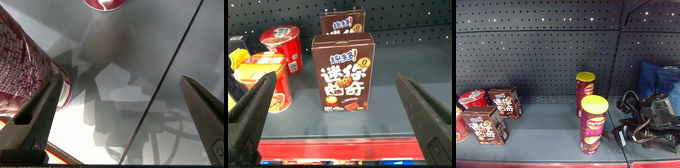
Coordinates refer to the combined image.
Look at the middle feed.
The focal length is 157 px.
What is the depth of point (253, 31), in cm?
44.0
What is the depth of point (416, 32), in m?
0.443
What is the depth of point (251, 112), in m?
0.084
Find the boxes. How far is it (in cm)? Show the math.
Pixel: (343, 72)
Endpoints: (316, 73), (372, 70)
Size in pixels = sqrt((372 - 316)^2 + (73 - 70)^2) = 56 px
Actual size: about 8.8 cm
Distance = focal length * actual size / size in pixels = 157 * 8.8 / 56 = 24.7 cm
